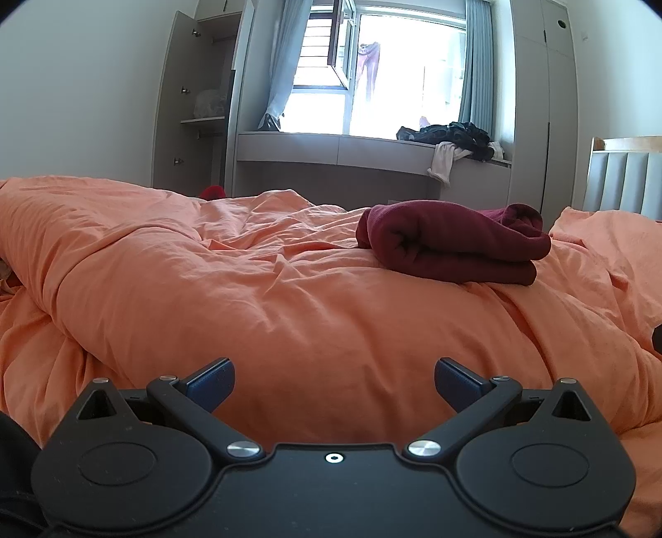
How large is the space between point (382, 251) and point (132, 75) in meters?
2.013

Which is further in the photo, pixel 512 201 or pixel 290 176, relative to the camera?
pixel 290 176

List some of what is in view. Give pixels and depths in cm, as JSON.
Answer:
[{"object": "dark red garment", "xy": [451, 242], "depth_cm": 28.4}, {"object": "orange duvet", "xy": [248, 298], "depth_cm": 23.1}]

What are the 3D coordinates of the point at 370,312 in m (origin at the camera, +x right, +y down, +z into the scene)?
(0.024, 0.018, 0.233)

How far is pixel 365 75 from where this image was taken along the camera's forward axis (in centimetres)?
218.1

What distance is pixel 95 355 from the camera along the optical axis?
233 millimetres

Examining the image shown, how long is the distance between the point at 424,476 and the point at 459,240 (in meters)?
0.264

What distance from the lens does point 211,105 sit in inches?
73.37

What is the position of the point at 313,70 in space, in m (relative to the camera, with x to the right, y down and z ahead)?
(-0.210, -1.815, 2.132)

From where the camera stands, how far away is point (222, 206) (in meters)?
0.844

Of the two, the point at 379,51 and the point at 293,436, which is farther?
the point at 379,51

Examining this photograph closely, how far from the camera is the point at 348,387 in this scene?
195 millimetres

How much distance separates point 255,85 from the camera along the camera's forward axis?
1847mm

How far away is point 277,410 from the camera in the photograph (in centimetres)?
18.9

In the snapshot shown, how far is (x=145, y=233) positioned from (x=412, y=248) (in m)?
0.291

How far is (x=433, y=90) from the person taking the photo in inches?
83.37

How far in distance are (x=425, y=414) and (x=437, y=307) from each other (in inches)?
3.45

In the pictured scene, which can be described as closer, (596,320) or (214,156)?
(596,320)
